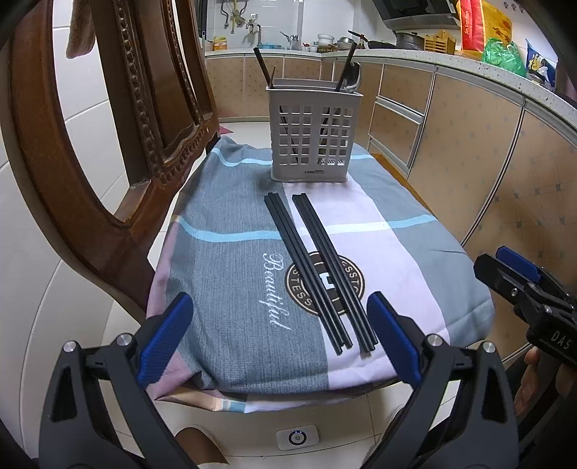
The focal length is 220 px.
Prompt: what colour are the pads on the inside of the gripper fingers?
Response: dark blue

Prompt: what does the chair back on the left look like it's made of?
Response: it looks like dark, polished carved wood.

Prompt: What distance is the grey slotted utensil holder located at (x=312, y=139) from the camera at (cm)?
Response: 32.0

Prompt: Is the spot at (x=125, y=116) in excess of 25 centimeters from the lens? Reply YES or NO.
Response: NO

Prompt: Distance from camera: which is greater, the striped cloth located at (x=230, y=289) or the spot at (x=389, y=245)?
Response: spot at (x=389, y=245)

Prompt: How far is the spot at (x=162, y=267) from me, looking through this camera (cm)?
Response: 17.6

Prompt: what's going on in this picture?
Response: a black gripper is reaching toward a small cloth-covered table in a kitchen, with dark chopsticks lying on the cloth and a grey slotted basket at the far end.

